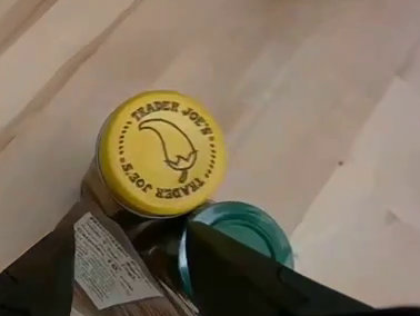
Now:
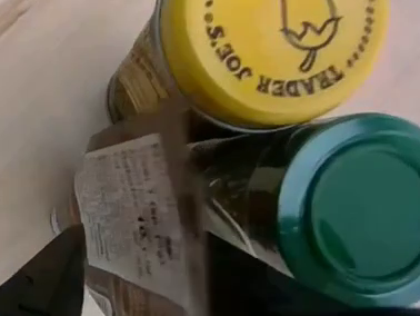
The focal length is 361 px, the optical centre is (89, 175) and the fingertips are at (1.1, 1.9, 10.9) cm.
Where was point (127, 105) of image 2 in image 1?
[93, 200]
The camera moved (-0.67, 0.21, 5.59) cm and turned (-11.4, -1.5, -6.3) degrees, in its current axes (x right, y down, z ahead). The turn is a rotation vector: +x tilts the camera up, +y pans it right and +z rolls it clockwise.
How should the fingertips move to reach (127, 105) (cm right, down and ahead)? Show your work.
In image 1: (93, 200)
Lens distortion: small
Corrected for the turn = (93, 200) rotated by (11.4, 1.5, 6.3) degrees = (104, 129)
Disparity in y = 129 - 105 = 24 px
Pixels from centre = 129 - 175 = -46 px
Depth = (focal length * move down - pixels from centre * move ahead) / disparity = (361 * 0.21 - (-46) * 5.59) / 24 = (75.81 - (-257.14)) / 24 = 332.95 / 24 = 13.9 cm
Right of the camera = (x - centre x) * depth / focal length = (127 - 89) * 13.9 / 361 = 1.5 cm
Down from the camera = (y - centre y) * depth / focal length = (105 - 175) * 13.9 / 361 = -2.7 cm
Offset = (right, down, depth) - fingertips = (1.5, -2.7, 13.9) - (1.1, 1.9, 10.9) = (0.4, -4.6, 3.0) cm
Between the fingers? no
